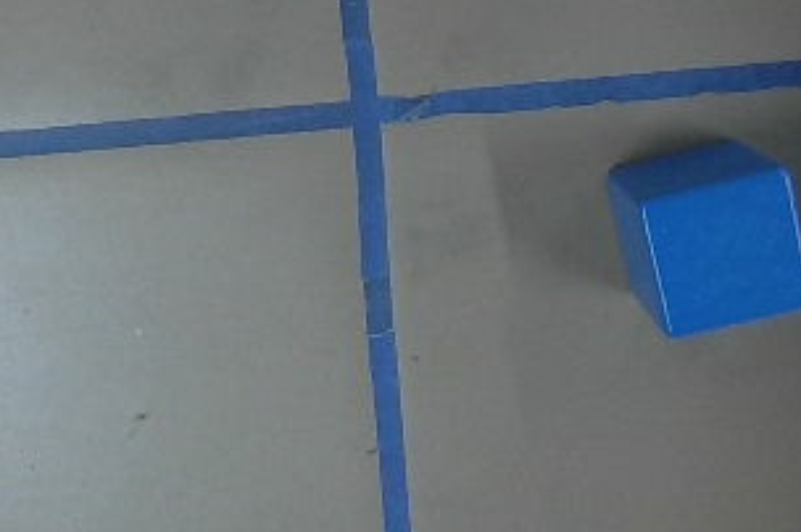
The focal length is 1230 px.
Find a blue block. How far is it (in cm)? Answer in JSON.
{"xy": [704, 214], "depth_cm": 39.4}
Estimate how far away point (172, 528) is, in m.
0.471
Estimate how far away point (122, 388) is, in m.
0.462
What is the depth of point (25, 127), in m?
0.444
